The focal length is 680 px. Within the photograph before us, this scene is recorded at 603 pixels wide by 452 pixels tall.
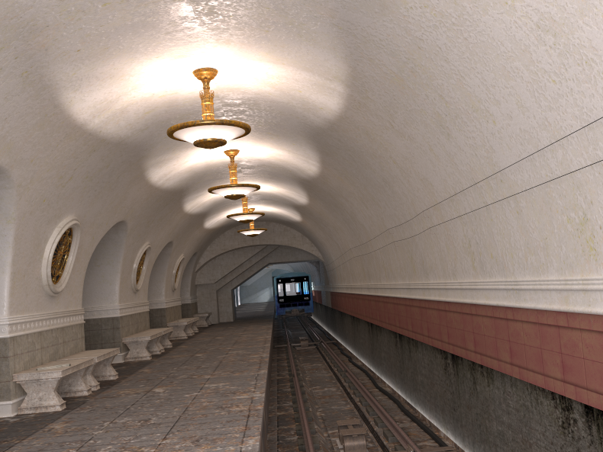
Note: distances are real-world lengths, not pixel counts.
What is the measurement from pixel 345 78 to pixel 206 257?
2040 centimetres

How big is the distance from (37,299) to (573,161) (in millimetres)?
7678

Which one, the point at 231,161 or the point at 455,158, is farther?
the point at 231,161

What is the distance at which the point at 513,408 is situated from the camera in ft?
22.4

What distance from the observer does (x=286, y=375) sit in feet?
59.0

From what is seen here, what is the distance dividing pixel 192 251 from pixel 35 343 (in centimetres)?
1464

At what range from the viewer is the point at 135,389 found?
9.95m

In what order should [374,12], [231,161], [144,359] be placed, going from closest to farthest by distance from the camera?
1. [374,12]
2. [231,161]
3. [144,359]

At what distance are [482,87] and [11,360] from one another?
6.63 metres

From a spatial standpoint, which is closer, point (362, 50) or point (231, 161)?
point (362, 50)

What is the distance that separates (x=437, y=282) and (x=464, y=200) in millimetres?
2242

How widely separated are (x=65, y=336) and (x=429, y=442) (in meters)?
5.82

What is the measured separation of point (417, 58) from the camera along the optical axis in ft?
19.2

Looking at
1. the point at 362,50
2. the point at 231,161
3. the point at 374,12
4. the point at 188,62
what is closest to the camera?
the point at 374,12

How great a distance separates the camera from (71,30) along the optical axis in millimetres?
6175

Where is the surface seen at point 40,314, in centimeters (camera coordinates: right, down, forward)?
(-371, 126, 970)

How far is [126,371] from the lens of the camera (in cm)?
1255

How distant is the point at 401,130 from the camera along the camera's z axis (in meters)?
7.70

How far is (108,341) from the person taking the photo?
14446mm

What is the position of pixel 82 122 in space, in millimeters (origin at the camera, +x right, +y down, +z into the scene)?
(-2651, -1259, 8260)

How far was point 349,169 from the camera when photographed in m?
11.4

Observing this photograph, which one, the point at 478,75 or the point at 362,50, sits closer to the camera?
the point at 478,75

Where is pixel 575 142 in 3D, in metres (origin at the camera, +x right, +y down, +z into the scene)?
(1.81, -0.55, 4.43)
